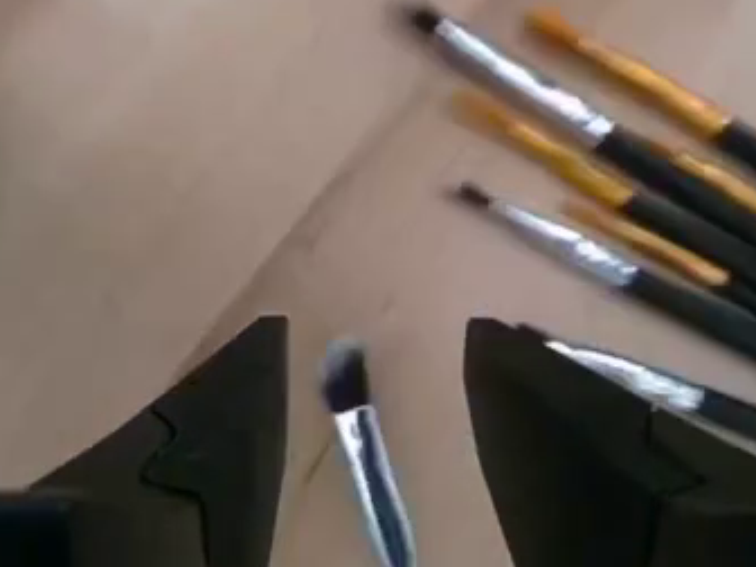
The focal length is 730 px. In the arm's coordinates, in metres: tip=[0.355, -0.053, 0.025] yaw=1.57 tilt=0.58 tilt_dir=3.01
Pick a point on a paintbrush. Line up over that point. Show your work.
Paintbrush: at (345, 365)
Where the gripper would land: (352, 365)
Gap right in the image: about -0.002 m
Gap up in the image: about 0.000 m
Image right, in the arm's axes = (cos(yaw), sin(yaw)) = (cos(1.57), sin(1.57)) = (0.001, 1.000)
Image up, in the arm's axes = (-sin(yaw), cos(yaw)) = (-1.000, 0.001)
Move = gap right * image right + gap up * image up = -0.002 * (0.001, 1.000) + 0.000 * (-1.000, 0.001) = (0.000, -0.002) m
Goal = tip + move = (0.355, -0.053) + (0.000, -0.002) = (0.355, -0.055) m
Length of the move = sqrt(0.000^2 + (-0.002)^2) = 0.002 m
Lined up before the move (within 0.02 m)? 0.002 < 0.02, so yes
